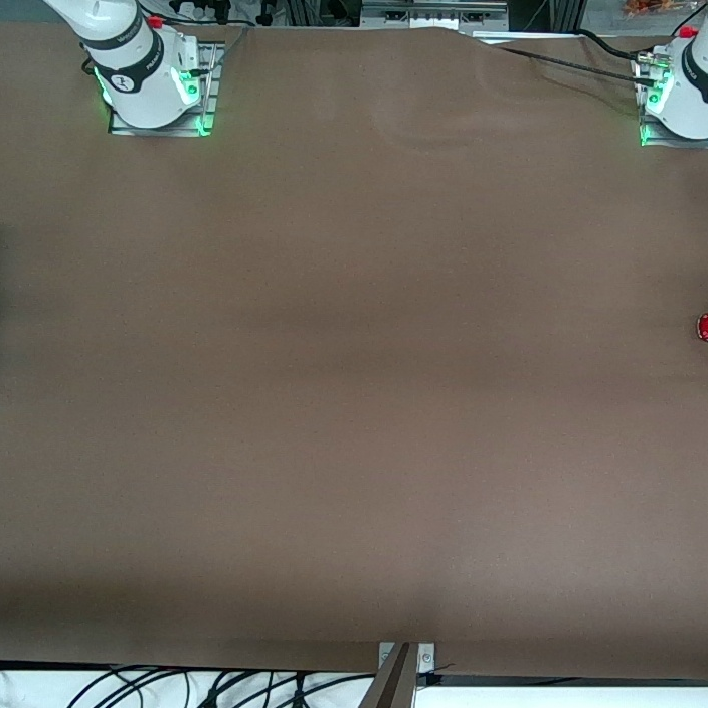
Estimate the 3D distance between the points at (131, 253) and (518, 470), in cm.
77.5
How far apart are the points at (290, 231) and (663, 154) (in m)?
0.707
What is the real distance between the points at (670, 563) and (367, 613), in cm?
46.6
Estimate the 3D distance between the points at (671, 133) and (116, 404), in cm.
112.0
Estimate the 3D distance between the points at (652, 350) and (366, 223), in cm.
54.7
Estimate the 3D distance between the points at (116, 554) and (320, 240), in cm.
61.3
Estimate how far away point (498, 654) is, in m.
0.964
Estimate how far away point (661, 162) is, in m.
1.221
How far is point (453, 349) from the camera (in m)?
1.113
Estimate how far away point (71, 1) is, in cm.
100.8
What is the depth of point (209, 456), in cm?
105.4
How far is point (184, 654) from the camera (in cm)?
96.0
